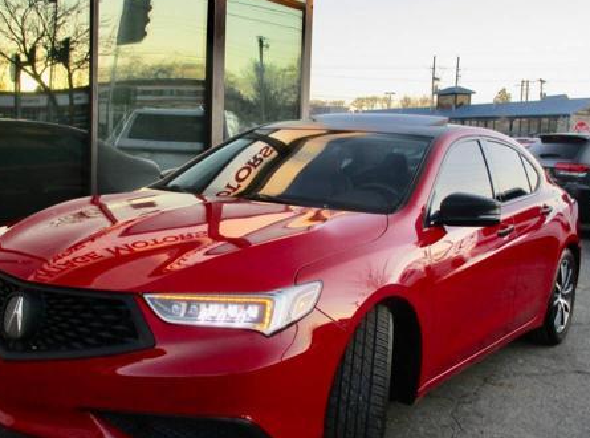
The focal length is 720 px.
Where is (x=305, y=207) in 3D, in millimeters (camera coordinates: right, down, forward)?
(49, -53, 3390)

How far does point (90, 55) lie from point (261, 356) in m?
4.56

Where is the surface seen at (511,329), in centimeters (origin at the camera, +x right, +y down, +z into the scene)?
(128, 66, 433)

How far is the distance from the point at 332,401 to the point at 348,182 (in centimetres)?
130

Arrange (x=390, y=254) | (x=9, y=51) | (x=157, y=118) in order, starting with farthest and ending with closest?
(x=157, y=118), (x=9, y=51), (x=390, y=254)

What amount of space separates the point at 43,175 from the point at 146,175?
1.30 meters

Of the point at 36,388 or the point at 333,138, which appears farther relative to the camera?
the point at 333,138

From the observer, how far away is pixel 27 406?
253 centimetres

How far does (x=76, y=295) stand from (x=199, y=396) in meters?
0.55

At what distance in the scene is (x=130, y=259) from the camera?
8.61 feet

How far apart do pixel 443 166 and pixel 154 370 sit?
6.57 feet

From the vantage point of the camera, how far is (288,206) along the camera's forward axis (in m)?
3.41

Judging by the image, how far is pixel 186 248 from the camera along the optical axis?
271cm

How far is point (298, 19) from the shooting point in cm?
893

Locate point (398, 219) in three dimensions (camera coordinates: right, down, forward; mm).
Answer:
(465, 3, 3264)

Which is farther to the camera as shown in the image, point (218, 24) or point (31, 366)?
point (218, 24)

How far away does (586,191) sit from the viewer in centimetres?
1107

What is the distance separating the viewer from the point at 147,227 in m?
2.98

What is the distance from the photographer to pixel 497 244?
3.96m

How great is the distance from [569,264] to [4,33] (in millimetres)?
4679

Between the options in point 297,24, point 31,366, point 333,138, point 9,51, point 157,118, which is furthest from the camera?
point 297,24

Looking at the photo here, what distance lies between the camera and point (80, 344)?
2.46 meters

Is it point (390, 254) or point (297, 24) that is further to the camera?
point (297, 24)
